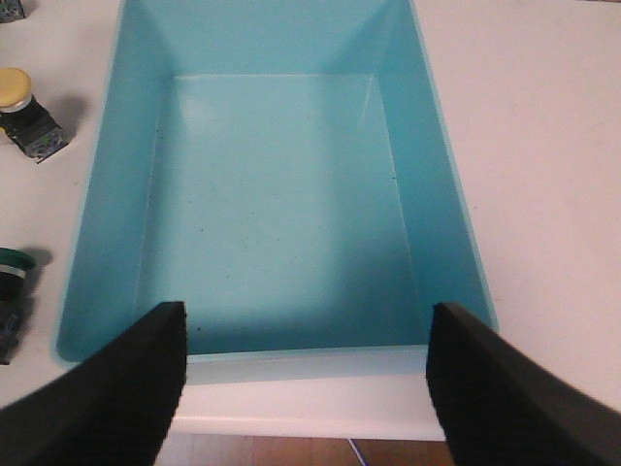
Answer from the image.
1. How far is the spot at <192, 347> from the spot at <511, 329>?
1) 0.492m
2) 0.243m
2
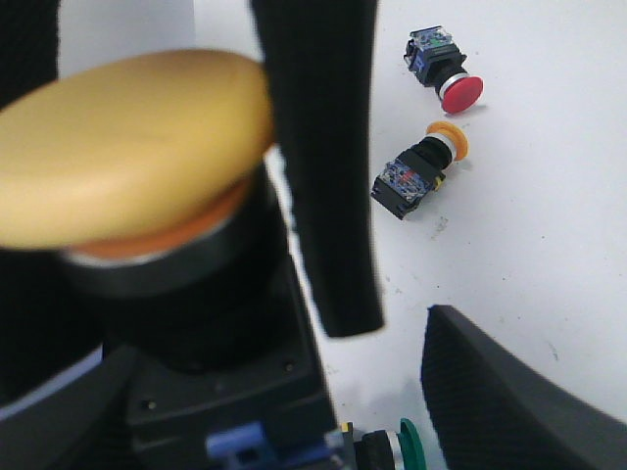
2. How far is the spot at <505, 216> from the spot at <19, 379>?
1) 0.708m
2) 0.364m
2
